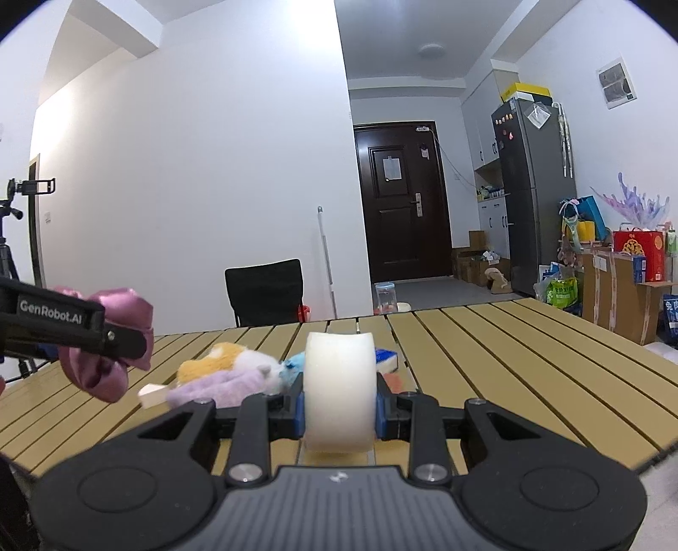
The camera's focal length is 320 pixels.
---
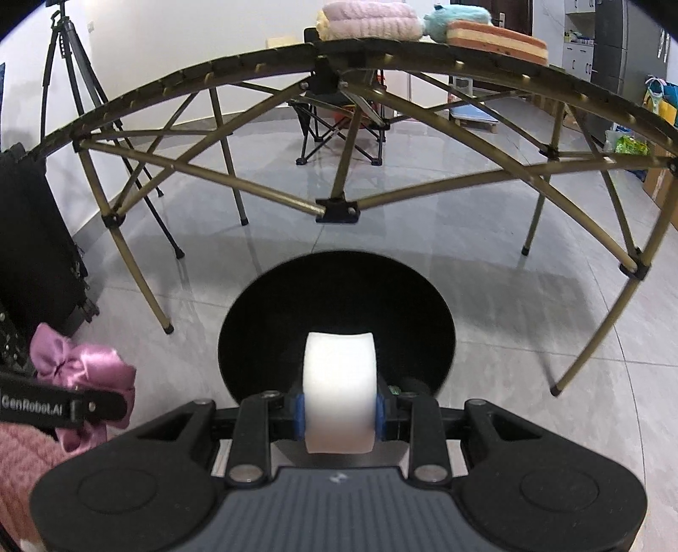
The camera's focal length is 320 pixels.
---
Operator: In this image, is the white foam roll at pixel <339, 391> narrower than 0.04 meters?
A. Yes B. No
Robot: A
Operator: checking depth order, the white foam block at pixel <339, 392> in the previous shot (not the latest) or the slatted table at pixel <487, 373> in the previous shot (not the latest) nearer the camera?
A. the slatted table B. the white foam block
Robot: B
